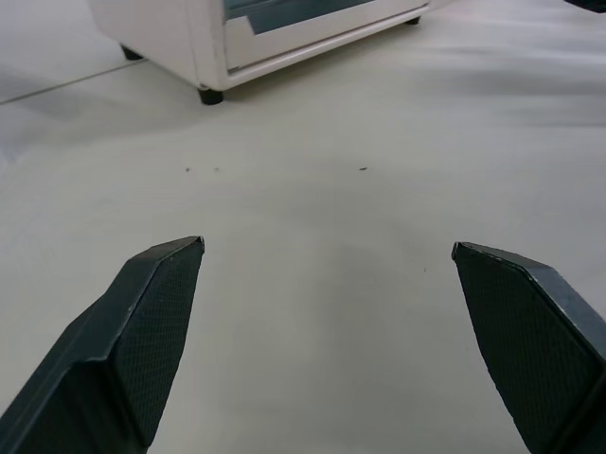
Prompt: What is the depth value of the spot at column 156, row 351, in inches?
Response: 2.7 inches

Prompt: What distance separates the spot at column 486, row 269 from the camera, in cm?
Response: 8.7 centimetres

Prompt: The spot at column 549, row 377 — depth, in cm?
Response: 6.5 centimetres

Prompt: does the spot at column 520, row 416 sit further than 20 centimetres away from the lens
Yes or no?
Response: no

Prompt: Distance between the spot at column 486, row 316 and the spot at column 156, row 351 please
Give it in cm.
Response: 7.1 centimetres

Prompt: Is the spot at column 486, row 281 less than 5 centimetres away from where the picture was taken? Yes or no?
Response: no

